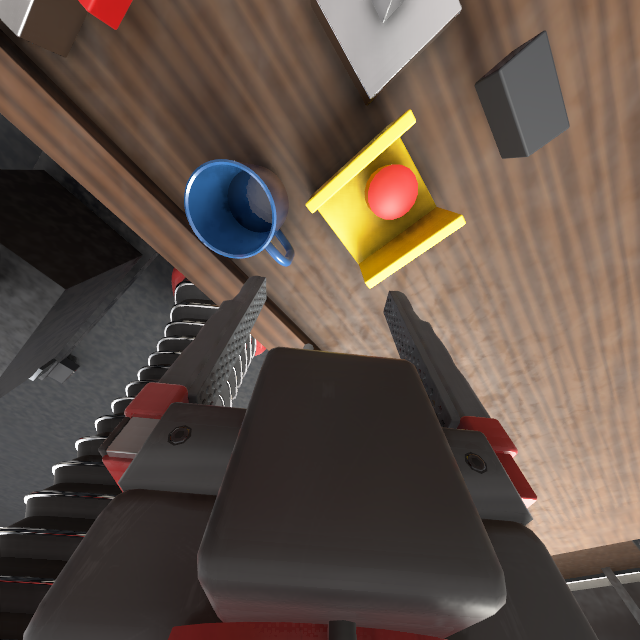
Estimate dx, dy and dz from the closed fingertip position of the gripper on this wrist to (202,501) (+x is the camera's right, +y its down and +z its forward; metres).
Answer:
(-0.026, 0.050, -0.123)

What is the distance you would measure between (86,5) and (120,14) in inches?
1.06

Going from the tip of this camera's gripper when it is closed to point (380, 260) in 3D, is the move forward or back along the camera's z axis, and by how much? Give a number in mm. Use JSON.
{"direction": "forward", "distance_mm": 140}

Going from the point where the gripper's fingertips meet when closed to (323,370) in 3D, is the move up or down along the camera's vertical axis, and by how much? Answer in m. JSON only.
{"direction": "down", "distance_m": 0.026}

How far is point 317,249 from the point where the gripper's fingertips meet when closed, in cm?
22.0

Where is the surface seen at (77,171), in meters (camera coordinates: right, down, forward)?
(-0.293, -0.179, 0.299)

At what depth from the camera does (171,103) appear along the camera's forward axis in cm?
28.7

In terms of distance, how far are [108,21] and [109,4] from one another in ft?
0.040

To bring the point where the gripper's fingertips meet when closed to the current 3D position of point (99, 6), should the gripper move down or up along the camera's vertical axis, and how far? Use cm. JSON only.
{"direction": "up", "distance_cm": 21.9}

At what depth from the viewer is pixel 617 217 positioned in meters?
0.336

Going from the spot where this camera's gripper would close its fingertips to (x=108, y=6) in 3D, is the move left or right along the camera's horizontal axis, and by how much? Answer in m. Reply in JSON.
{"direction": "left", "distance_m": 0.167}

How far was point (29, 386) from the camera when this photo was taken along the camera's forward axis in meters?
1.812

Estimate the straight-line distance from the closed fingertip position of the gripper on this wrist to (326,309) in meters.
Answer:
0.253

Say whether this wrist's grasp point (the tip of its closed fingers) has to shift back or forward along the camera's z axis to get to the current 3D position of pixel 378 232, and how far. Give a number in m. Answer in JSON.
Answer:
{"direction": "forward", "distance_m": 0.162}

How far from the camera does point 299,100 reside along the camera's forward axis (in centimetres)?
28.3

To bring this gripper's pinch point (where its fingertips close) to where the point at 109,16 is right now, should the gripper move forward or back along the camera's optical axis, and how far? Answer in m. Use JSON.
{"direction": "forward", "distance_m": 0.029}

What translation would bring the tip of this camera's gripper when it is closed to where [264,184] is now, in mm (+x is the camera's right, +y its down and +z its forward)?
(-56, -109, 62)

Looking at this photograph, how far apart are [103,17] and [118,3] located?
0.016 metres

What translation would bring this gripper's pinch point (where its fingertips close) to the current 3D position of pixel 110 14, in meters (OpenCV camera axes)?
(-0.170, -0.225, 0.028)

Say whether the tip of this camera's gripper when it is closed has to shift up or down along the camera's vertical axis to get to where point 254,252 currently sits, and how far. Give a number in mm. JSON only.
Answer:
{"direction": "up", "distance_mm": 54}
